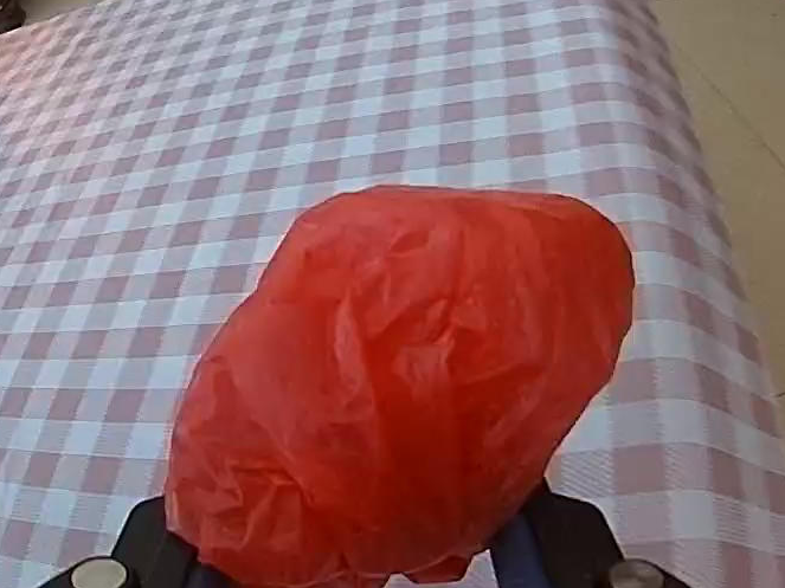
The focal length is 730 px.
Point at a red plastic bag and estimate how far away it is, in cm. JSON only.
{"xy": [383, 405], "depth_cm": 8.0}
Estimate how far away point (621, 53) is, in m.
0.32
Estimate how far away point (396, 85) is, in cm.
34.6
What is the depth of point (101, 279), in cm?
30.9
